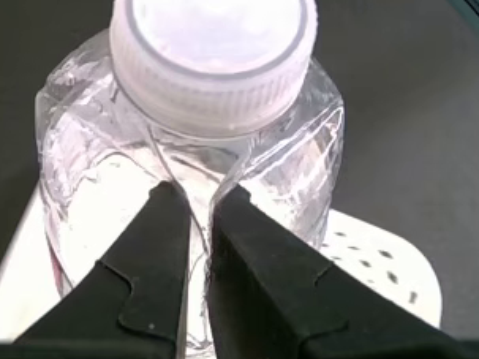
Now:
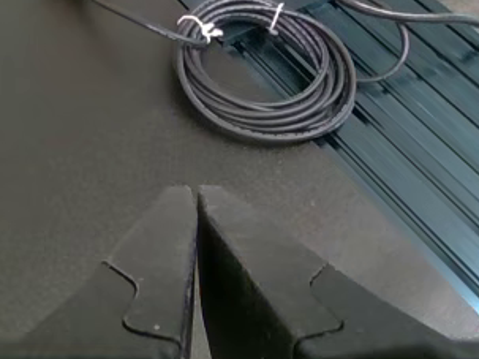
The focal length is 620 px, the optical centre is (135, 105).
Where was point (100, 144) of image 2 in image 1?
out of view
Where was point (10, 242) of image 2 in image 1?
out of view
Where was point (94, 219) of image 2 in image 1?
out of view
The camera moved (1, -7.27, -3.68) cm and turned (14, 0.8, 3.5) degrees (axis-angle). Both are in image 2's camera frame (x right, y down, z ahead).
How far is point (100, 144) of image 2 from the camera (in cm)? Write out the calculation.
In image 1: out of view, so can't triangulate
Depth ≈ 50.5 cm
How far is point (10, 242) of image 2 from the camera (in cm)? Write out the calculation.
In image 1: out of view, so can't triangulate
Depth ≈ 44.2 cm
